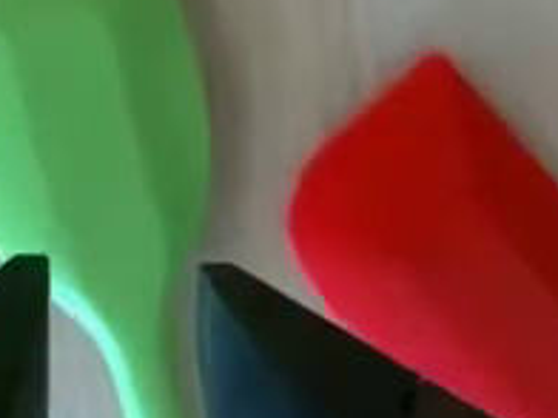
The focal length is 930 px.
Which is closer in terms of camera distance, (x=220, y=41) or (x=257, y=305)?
(x=257, y=305)

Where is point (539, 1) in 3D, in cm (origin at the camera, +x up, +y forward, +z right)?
(3.1, 15.0, 3.7)

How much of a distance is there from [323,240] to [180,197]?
0.077 ft

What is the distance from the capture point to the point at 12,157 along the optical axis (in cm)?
13.0

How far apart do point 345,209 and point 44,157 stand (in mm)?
47

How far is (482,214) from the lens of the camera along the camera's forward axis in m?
0.151

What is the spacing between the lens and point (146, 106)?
133 mm

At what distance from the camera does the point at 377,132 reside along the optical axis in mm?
147

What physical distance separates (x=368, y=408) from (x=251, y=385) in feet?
0.052

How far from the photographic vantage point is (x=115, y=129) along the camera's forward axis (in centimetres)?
13.2

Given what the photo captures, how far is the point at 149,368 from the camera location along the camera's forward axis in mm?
143

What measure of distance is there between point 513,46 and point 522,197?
0.023 m

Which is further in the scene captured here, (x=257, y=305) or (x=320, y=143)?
(x=320, y=143)

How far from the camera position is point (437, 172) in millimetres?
149

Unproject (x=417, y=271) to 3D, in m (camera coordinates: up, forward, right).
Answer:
(-0.009, 0.150, 0.020)

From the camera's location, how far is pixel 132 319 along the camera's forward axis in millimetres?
140

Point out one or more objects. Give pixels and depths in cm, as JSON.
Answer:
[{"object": "green spatula", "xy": [58, 63], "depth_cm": 12.7}, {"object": "red blade", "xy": [456, 263], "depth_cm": 15.1}]
